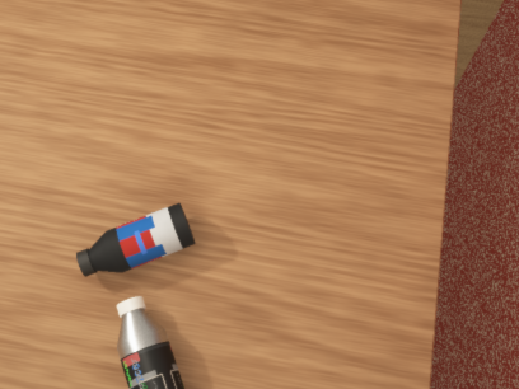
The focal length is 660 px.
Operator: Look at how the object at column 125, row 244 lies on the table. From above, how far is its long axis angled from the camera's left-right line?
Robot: Around 22 deg.
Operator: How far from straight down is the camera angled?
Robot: Around 17 deg.
